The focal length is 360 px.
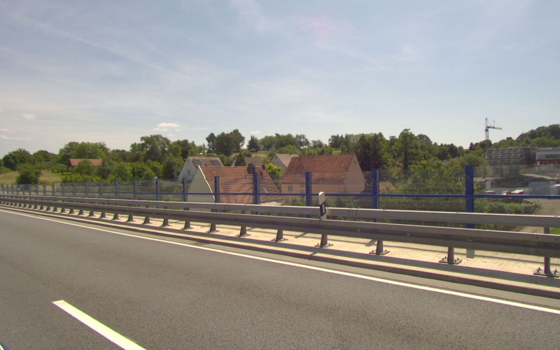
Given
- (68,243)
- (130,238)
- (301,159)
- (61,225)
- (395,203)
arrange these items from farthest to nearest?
(301,159)
(395,203)
(61,225)
(130,238)
(68,243)

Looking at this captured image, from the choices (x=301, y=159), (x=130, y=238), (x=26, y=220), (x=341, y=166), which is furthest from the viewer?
(x=301, y=159)

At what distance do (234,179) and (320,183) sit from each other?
732 inches

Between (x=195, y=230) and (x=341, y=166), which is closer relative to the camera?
(x=195, y=230)

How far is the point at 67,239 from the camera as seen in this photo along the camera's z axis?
1062cm

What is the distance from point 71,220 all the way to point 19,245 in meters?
6.96

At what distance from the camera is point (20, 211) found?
23047 millimetres

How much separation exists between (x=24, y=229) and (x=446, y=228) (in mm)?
14665

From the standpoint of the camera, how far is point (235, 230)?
407 inches

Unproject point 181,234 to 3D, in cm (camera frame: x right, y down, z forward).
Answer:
(-285, 167, 1045)

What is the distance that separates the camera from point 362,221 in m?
6.72

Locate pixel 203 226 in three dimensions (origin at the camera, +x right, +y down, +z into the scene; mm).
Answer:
(-2507, 1645, 11780)

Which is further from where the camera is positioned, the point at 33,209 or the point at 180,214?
the point at 33,209

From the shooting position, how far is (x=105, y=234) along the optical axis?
1157 centimetres

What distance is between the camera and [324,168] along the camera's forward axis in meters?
70.1

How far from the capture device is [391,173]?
7912 cm

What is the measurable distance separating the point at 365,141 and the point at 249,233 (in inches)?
2764

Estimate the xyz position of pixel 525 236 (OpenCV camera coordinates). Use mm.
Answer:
(3469, 844, 4929)

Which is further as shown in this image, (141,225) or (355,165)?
(355,165)

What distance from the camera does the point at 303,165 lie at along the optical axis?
74.0 meters

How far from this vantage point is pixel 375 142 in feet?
255

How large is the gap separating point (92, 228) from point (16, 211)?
13.5m

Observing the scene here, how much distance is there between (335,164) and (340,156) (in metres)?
1.92
